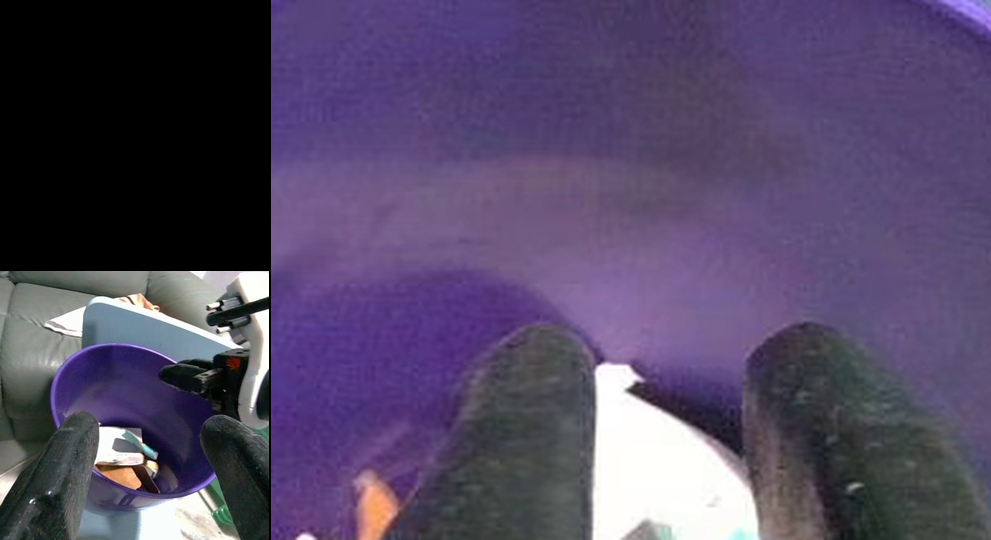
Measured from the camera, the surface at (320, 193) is 26.3 centimeters away.
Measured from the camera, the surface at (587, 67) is 26.4 centimeters away.
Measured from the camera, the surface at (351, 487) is 32.9 centimeters away.
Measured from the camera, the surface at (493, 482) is 6.8 centimeters away.
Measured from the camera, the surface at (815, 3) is 24.3 centimeters away.
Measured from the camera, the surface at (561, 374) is 8.4 centimeters away.
